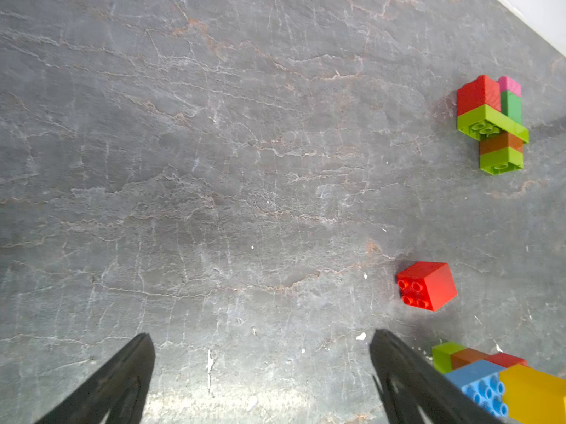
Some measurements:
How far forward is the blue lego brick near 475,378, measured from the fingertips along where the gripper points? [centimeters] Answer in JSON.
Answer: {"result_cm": 5.7}
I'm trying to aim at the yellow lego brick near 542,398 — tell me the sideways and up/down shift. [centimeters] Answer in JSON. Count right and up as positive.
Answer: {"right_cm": 21.8, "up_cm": -11.4}
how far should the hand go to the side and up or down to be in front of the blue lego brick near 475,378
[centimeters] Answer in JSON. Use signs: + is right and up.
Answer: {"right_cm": 18.2, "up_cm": -11.9}
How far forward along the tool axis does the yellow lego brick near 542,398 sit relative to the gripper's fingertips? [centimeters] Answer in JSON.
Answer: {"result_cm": 4.1}
